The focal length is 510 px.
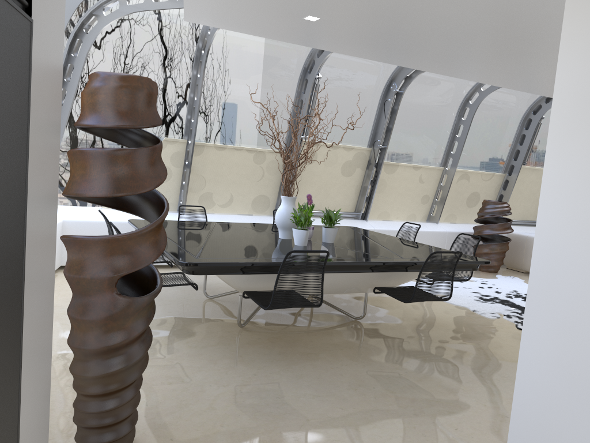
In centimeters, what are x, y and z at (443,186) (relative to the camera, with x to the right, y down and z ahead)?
(265, -62, 908)

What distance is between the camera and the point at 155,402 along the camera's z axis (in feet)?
10.1

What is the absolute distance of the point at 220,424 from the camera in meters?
2.89

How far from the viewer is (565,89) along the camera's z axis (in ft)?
7.46

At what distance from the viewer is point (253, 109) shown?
726cm

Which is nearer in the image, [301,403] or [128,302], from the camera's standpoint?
[128,302]

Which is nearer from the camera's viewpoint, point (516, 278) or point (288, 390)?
point (288, 390)

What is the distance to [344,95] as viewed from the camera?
25.4ft

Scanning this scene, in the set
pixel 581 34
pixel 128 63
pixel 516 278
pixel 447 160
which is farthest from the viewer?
pixel 447 160

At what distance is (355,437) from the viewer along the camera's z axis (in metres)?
2.87

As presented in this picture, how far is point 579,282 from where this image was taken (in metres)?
2.12

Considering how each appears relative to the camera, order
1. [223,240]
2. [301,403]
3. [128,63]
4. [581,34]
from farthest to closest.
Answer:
1. [128,63]
2. [223,240]
3. [301,403]
4. [581,34]

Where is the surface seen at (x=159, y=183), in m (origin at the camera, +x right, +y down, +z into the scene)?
(-0.63, -0.18, 2.39)

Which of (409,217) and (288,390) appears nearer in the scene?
(288,390)

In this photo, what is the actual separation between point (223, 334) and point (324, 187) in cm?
422

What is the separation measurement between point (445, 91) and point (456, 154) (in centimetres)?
113

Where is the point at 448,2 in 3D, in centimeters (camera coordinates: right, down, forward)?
(123, -176, 410)

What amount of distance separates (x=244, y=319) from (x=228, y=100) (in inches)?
135

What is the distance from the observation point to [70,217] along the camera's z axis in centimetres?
631

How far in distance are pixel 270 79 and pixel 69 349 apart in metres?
4.67

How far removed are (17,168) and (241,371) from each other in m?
2.65

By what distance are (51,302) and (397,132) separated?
727 cm

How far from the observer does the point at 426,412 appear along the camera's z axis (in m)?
3.27
